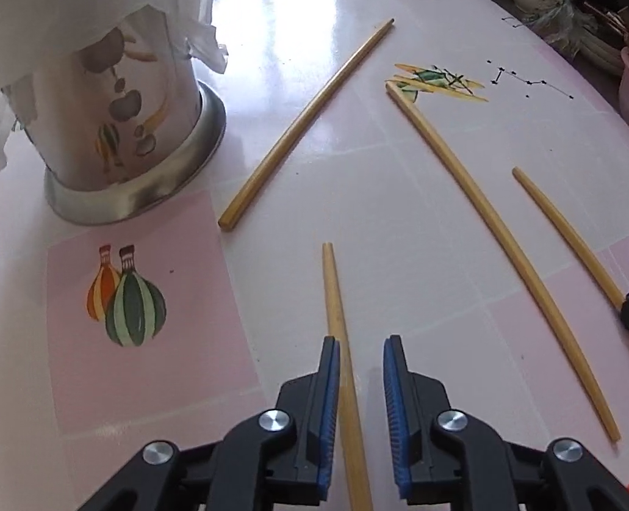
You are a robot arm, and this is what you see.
Question: Does the camera see the spot at (365, 374) from a shorter distance than the pink table at (448, 240)?
A. No B. Yes
Answer: B. Yes

Question: the spot at (221, 136) or the metal utensil holder at (136, 137) nearer to camera
A. the metal utensil holder at (136, 137) B. the spot at (221, 136)
Answer: A. the metal utensil holder at (136, 137)

Question: For this image, determine the depth of the spot at (183, 403).
A. 13.2cm B. 9.2cm C. 4.5cm D. 6.5cm
Answer: A. 13.2cm

Question: hey which is further back, the spot at (136, 341) or the spot at (427, 111)
A. the spot at (427, 111) B. the spot at (136, 341)
Answer: A. the spot at (427, 111)

